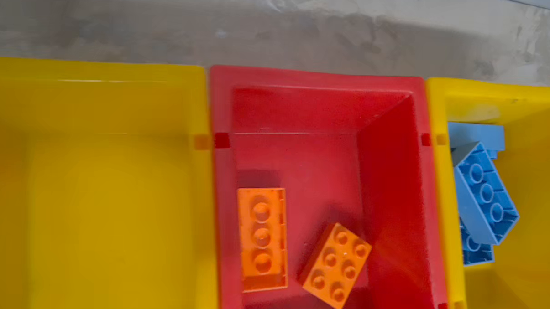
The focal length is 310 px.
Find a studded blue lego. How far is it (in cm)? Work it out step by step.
Position in the image: (487, 210)
Endpoints: (455, 149), (502, 241)
Size in the image = sqrt((502 - 455)**2 + (241 - 149)**2) = 103 px
Actual size ~ 7.0 cm
Depth = focal length * actual size / size in the image = 310 * 7.0 / 103 = 21.1 cm
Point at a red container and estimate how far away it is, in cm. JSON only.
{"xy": [326, 136], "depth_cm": 23.9}
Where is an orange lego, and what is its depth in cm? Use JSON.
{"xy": [262, 203], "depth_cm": 20.7}
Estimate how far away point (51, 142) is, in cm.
18.9
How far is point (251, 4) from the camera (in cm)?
23.4
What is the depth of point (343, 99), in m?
0.174
